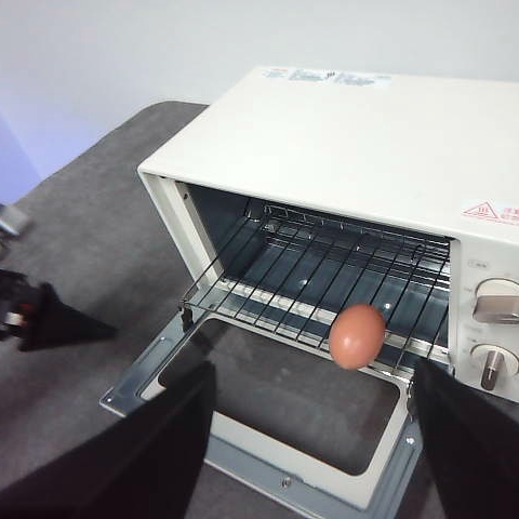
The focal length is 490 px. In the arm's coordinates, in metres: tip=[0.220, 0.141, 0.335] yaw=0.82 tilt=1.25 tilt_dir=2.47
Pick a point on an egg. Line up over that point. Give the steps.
Egg: at (356, 334)
Going straight down, the gripper lands: below the picture
Gap right in the picture ~ -0.011 m
Gap up in the picture ~ 0.196 m
Picture right, in the arm's axes = (cos(yaw), sin(yaw)) = (cos(0.82), sin(0.82)) = (0.682, 0.731)
Picture up, in the arm's axes = (-sin(yaw), cos(yaw)) = (-0.731, 0.682)
Move = gap right * picture right + gap up * picture up = -0.011 * (0.682, 0.731) + 0.196 * (-0.731, 0.682) = (-0.151, 0.126) m
Goal = tip + move = (0.220, 0.141) + (-0.151, 0.126) = (0.069, 0.267) m
Distance to move = sqrt((-0.151)**2 + 0.126**2) = 0.197 m
Lined up to begin with (within 0.02 m)? 0.197 >= 0.02, so no
